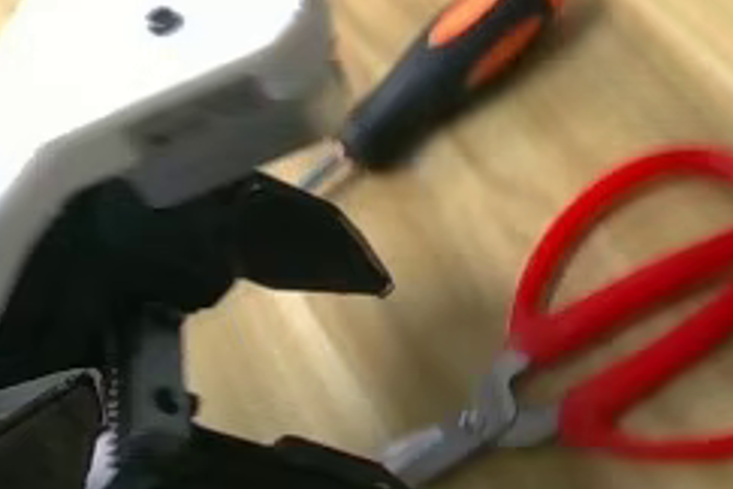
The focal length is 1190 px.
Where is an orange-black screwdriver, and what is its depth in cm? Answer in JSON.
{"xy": [432, 67], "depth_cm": 35.5}
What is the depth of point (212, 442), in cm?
23.2
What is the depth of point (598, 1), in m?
0.376
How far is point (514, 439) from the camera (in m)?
0.304
